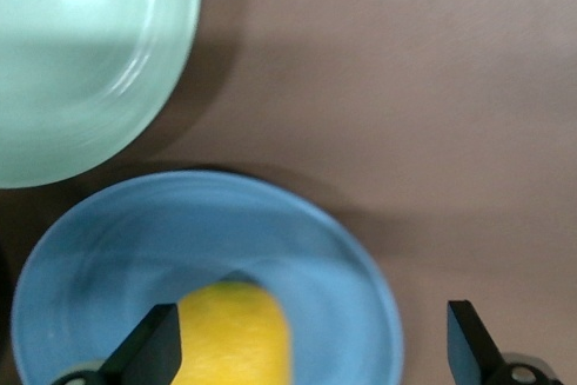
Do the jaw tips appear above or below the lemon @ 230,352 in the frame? above
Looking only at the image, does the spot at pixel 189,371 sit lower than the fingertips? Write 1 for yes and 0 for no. 1
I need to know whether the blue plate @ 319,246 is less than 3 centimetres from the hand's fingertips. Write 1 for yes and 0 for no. 0
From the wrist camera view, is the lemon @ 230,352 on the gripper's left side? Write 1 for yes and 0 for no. 1
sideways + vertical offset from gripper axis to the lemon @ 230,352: left 3.9 centimetres, down 3.7 centimetres
